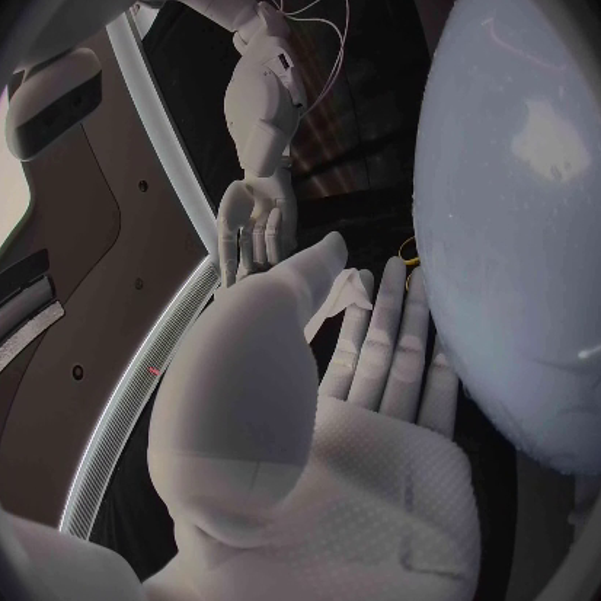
depth offset point (x=205, y=287) relative to point (x=216, y=165): 0.7 ft.
estimated depth of point (x=223, y=169): 4.2 ft.
depth at point (x=400, y=144): 2.7 ft.
farther of point (x=310, y=232) and point (x=379, y=226): Point (x=310, y=232).
real distance point (x=216, y=165) to point (x=379, y=226): 3.9 ft.
point (x=176, y=120) camera depth: 3.6 ft.
